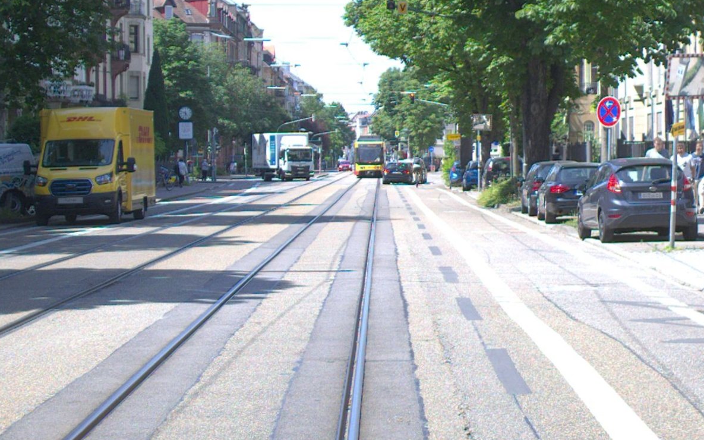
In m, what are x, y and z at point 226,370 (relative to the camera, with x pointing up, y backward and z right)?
(-1.05, -14.31, -0.88)

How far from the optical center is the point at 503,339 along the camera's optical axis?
16.5 m

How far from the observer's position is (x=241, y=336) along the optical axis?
55.4ft

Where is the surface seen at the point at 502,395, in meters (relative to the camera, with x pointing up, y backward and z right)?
(-1.08, -12.69, 0.94)

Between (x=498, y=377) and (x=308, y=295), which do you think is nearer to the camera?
(x=498, y=377)

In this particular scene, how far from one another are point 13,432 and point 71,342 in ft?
17.4

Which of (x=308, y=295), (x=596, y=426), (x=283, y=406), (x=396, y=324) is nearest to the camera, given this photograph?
(x=596, y=426)

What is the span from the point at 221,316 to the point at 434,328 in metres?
2.27

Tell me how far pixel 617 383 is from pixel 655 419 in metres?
1.67

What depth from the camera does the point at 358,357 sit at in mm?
14992

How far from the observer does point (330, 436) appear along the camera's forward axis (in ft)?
35.9

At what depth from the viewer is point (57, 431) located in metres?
11.2

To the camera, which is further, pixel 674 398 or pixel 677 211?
pixel 677 211

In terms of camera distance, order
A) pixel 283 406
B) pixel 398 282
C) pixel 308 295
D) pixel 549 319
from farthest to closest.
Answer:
1. pixel 398 282
2. pixel 308 295
3. pixel 549 319
4. pixel 283 406

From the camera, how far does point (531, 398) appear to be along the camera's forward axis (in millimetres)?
12563

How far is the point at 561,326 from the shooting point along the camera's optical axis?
59.4 ft

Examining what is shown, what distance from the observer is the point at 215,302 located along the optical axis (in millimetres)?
20617

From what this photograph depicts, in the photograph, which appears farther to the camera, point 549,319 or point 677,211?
point 677,211

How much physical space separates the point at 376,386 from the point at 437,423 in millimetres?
1843

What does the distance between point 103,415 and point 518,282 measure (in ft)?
42.3

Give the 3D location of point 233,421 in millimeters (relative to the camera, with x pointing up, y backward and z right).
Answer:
(-1132, -11583, -675)

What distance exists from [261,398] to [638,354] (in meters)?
4.01

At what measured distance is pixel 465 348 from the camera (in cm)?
1588
